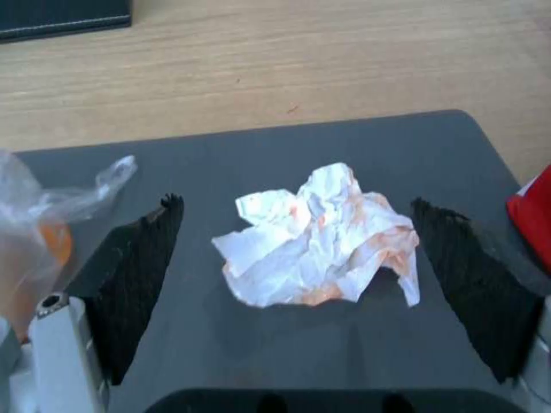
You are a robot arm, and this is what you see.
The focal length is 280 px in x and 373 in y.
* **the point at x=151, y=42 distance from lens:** 0.30 m
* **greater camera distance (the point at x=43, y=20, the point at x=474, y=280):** the point at x=43, y=20
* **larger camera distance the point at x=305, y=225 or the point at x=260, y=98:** the point at x=260, y=98
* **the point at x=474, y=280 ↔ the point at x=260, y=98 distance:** 0.21 m
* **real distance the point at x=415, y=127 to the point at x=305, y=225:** 0.14 m
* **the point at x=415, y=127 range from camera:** 0.25 m
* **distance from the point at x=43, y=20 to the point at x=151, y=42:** 0.11 m
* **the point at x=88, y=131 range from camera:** 0.23 m
